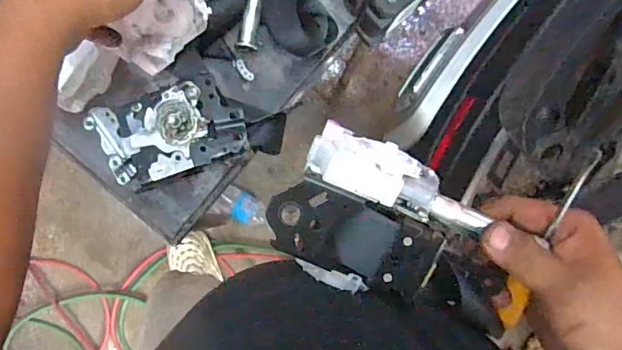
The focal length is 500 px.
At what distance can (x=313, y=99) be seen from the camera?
138.6 cm

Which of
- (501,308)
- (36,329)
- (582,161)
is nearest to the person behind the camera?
(501,308)

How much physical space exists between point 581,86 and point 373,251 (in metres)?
0.768

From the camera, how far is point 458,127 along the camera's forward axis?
1.043 meters

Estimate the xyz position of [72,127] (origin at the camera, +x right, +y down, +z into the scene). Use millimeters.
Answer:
(-251, -49, 503)

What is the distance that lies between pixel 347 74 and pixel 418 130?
339mm

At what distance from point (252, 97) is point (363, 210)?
23.5 cm

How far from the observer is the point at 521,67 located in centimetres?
97.2

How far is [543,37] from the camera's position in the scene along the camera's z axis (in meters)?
0.974

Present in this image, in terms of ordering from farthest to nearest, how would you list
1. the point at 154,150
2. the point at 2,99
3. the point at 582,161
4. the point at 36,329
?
the point at 36,329 > the point at 582,161 > the point at 154,150 > the point at 2,99

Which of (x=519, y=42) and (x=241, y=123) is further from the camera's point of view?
(x=519, y=42)

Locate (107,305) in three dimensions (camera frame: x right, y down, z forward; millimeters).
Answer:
(-574, 370, 1321)

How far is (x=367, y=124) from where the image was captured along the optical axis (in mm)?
1412

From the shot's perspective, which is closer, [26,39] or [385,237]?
[26,39]

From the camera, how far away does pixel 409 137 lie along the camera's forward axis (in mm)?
1144

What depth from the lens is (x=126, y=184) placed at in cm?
50.7

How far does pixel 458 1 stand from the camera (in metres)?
1.453

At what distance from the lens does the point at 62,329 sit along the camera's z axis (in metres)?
1.304

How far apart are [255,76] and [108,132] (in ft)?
0.540

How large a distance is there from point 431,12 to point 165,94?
1174mm

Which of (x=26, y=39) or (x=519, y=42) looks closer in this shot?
(x=26, y=39)

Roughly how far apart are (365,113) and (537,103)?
51.7cm

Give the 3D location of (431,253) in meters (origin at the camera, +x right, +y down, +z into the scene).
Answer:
(0.082, 0.055, 0.349)
